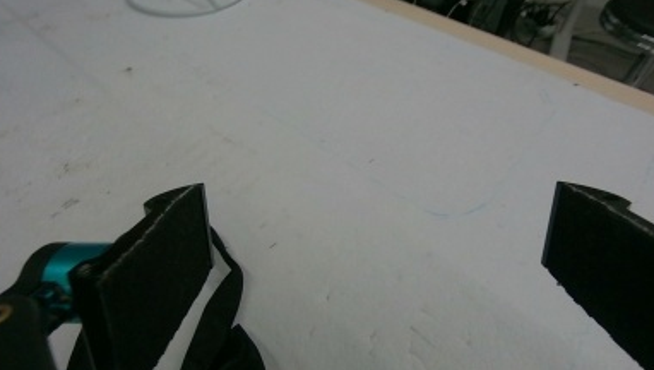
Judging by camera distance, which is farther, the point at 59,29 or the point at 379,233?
the point at 59,29

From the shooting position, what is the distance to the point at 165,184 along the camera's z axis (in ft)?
0.775

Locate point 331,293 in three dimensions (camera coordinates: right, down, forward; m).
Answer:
(0.002, 0.055, 0.188)

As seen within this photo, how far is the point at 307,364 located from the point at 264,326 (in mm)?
27

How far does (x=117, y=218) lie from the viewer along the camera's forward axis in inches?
8.61

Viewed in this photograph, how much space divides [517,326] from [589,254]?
11.6 cm

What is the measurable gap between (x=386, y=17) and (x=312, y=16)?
7.7cm

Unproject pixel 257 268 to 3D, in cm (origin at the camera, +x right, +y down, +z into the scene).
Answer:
(-3.6, 4.4, 19.8)

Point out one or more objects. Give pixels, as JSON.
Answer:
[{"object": "bow tie", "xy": [223, 328]}]

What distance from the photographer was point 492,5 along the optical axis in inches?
60.02

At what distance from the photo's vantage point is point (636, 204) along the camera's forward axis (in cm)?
22.5

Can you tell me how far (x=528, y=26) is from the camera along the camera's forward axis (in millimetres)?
1709

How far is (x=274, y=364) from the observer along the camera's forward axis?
16.6cm

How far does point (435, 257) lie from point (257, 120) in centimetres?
15.9

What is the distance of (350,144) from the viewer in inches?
10.25

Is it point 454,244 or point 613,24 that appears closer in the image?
point 454,244

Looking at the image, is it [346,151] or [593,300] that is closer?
[593,300]

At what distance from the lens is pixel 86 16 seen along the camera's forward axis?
1.271ft
